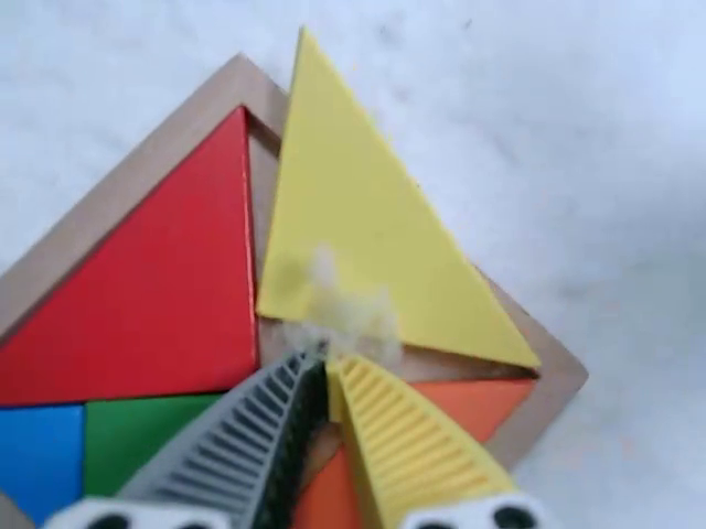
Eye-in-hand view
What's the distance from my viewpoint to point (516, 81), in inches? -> 5.4 in
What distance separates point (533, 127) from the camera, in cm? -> 13.6 cm
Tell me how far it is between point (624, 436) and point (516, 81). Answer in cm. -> 10.0 cm
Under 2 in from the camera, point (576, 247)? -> Nope
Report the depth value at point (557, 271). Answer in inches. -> 5.3 in
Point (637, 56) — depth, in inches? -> 5.5 in
